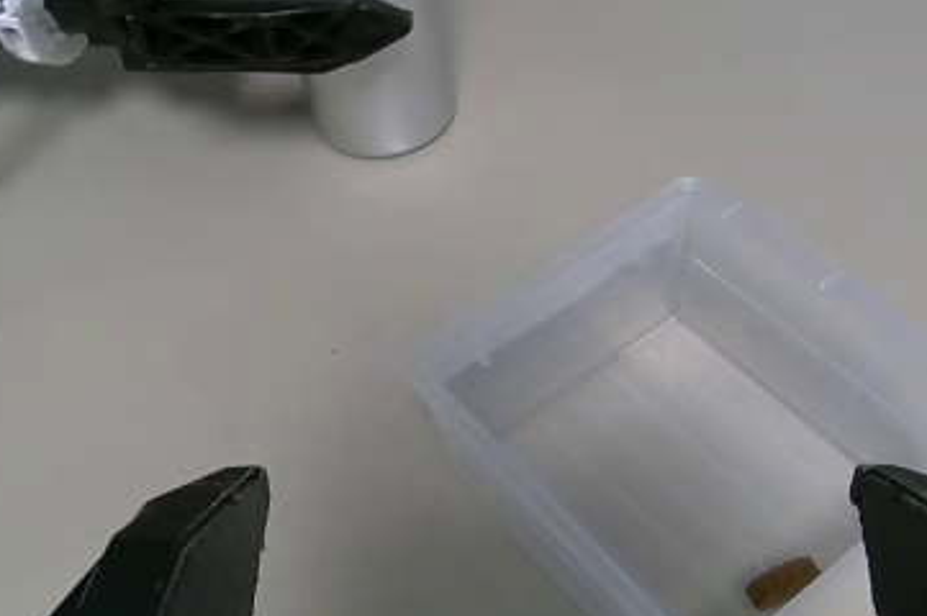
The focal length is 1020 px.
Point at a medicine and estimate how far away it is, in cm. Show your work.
Pixel: (789, 578)
Endpoints: (752, 604), (812, 559)
Span in pixels = sqrt((812 - 752)**2 + (604 - 559)**2) = 75 px
Physical span ~ 2.0 cm
Distance = focal length * physical span / span in pixels = 1020 * 2.0 / 75 = 27.2 cm
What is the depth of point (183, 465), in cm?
28.1
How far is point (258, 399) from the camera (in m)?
0.294
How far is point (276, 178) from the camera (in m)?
0.354
